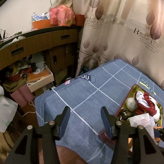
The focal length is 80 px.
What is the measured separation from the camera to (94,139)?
14.4cm

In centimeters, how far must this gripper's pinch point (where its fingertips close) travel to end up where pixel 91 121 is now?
8.1

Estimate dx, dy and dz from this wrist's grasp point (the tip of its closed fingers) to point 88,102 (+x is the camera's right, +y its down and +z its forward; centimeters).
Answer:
(1.3, 1.9, 9.8)

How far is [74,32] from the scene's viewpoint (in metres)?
0.620

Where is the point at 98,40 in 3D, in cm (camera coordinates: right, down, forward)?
(14.3, -36.0, 59.9)

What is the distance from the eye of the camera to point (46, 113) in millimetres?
200

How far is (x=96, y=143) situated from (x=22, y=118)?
34.38 inches

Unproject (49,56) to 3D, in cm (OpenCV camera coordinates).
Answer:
(-29.4, -24.1, 63.9)

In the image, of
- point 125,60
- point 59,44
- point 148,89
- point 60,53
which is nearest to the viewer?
point 148,89

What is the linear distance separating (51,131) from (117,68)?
436mm

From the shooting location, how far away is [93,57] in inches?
28.53

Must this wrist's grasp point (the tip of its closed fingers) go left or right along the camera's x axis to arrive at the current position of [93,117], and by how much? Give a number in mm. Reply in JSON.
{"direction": "right", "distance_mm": 26}

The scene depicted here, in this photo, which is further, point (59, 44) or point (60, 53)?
point (60, 53)

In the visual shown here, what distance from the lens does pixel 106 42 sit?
520mm

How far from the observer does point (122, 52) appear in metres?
0.505

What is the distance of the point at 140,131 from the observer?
0.049 metres

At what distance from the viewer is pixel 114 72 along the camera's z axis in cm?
37.2

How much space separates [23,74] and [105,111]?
78.6 cm

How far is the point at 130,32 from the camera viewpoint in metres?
0.382

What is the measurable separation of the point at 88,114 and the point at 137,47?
1.746 ft

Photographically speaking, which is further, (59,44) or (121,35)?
(59,44)

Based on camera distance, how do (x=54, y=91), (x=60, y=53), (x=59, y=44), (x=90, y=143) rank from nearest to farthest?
(x=90, y=143) < (x=54, y=91) < (x=59, y=44) < (x=60, y=53)

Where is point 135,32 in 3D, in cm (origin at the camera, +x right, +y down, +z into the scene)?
(36.1, -35.2, 35.5)

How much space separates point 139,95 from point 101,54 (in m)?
0.500

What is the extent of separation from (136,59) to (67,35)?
59.6 cm

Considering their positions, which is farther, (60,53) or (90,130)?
(60,53)

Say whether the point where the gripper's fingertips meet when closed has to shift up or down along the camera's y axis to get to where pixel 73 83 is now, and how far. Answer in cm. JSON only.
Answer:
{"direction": "up", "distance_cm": 3.6}
